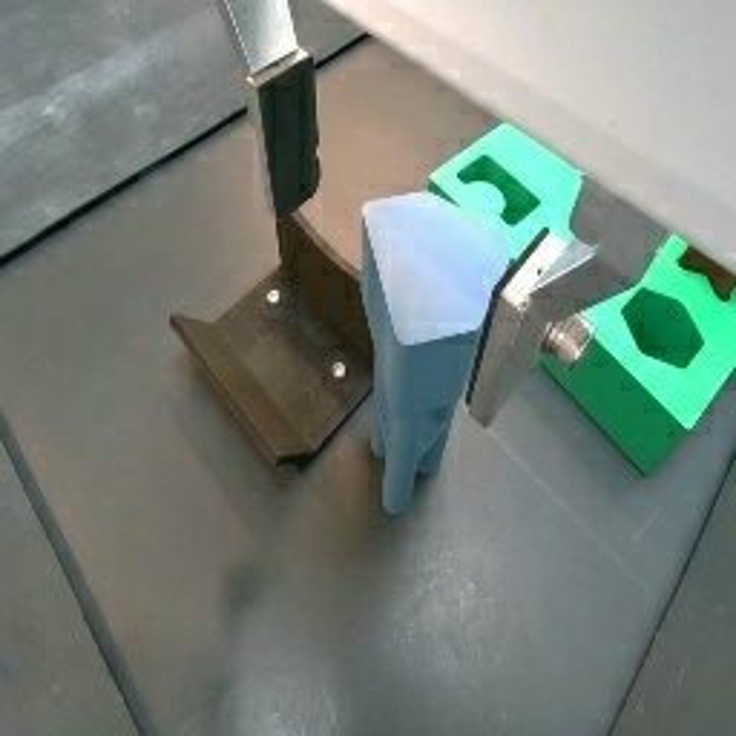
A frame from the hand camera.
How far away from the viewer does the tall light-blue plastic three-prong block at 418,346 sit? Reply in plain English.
Looks like 17 cm.
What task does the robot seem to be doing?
Gripping or moving a blue piece, perhaps for assembly.
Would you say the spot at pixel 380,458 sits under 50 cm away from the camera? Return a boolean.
True
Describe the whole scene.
A gripper's two metal fingers with dark pads are on either side of a light-blue piece with prongs at its lower end. Behind it is a green block with shaped openings, and to the left is a dark bracket-like holder with two screws. Everything is over a dark grey surface.
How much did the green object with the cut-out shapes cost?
The photo can't tell us that.
